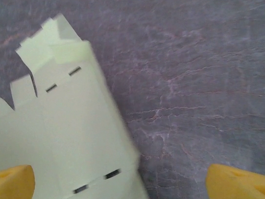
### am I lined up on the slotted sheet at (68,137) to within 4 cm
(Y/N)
N

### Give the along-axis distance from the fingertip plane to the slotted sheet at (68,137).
12.7 cm

